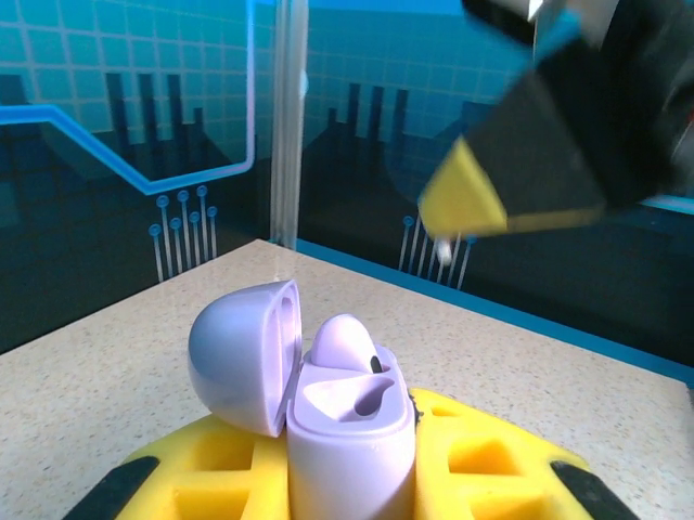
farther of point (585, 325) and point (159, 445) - point (585, 325)
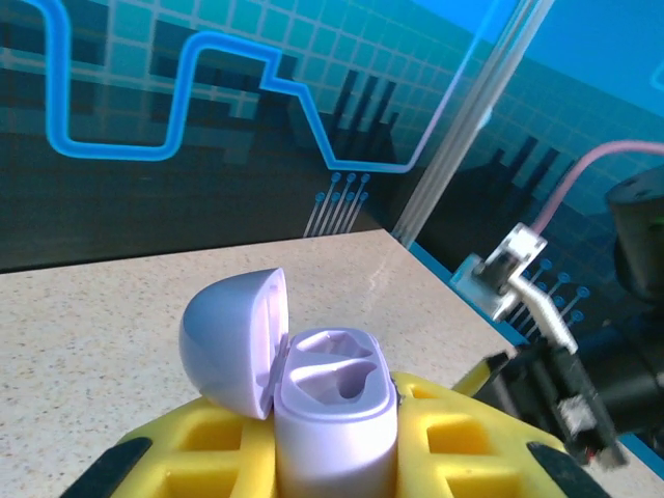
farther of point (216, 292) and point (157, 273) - point (157, 273)
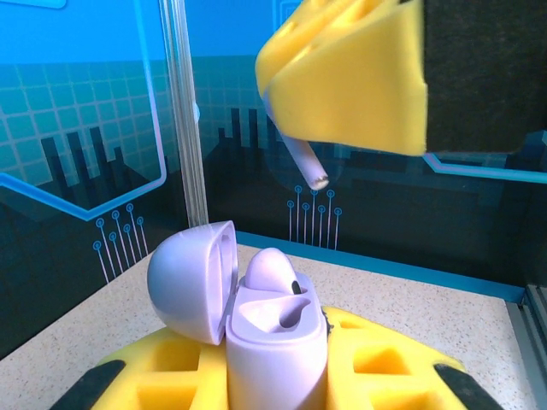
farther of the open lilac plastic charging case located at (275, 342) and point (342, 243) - point (342, 243)
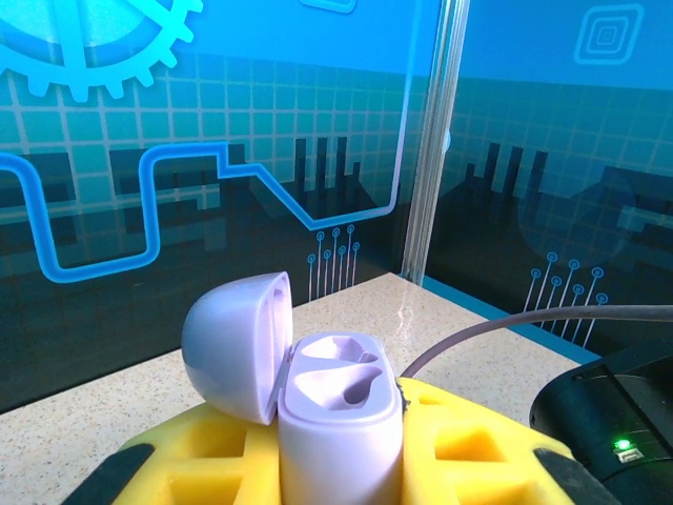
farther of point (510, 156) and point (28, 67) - point (510, 156)
